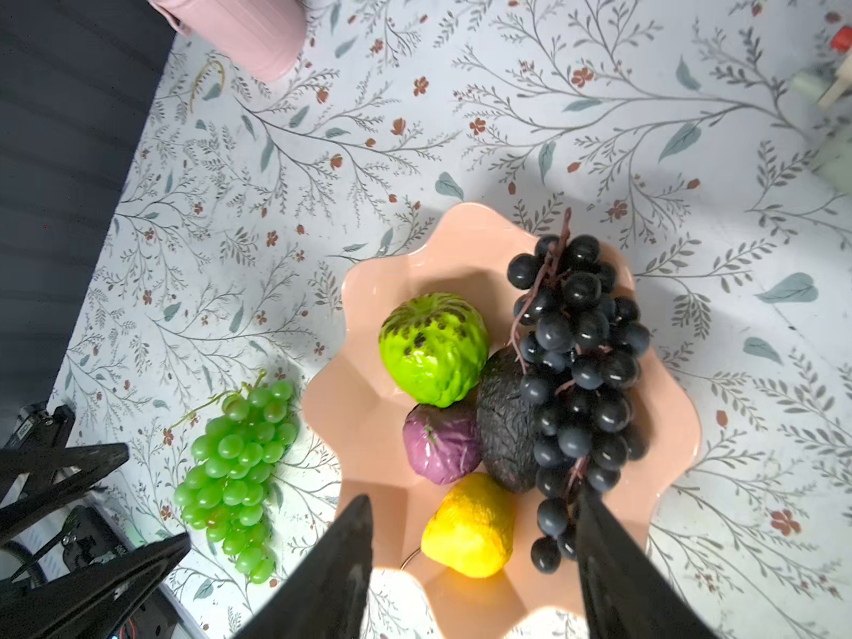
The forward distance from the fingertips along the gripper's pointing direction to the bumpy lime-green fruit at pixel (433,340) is 13 centimeters.
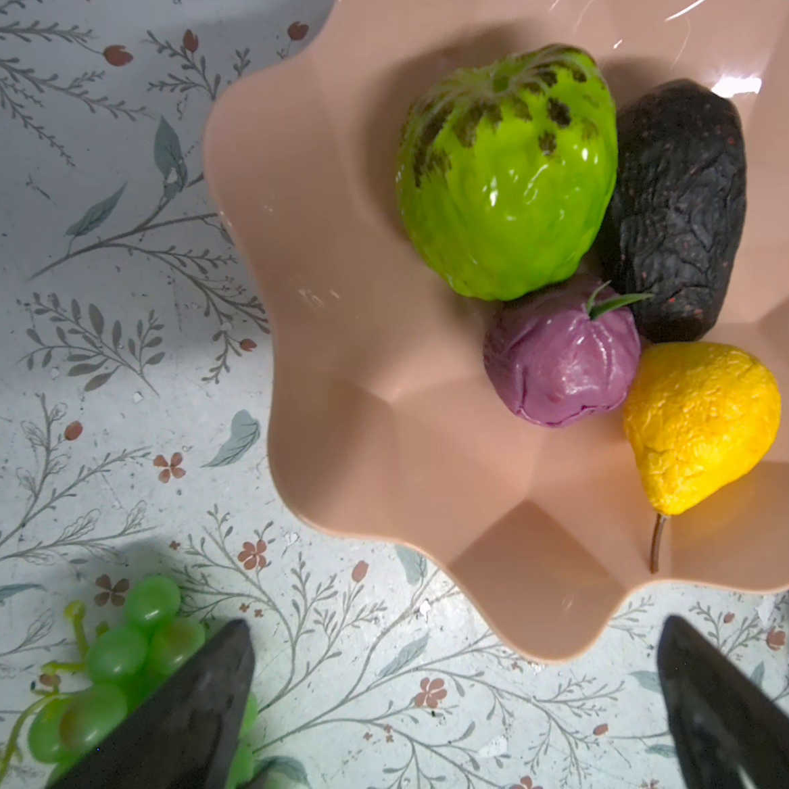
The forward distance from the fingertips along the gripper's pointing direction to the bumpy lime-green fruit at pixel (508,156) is 8 centimeters.
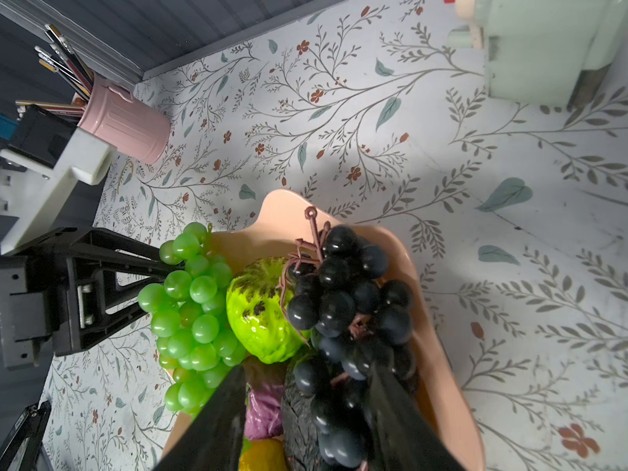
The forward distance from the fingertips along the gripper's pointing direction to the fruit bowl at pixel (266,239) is 13 centimeters.
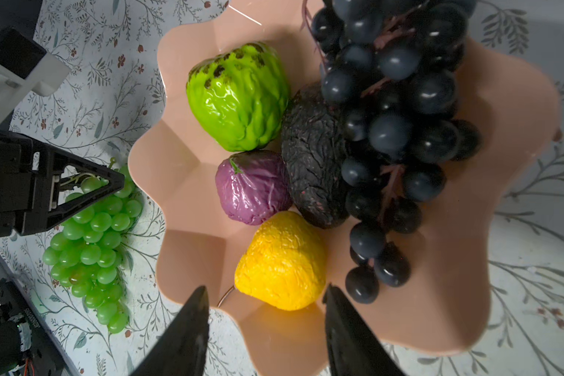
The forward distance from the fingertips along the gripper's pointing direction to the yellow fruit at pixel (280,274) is 4 centimeters.
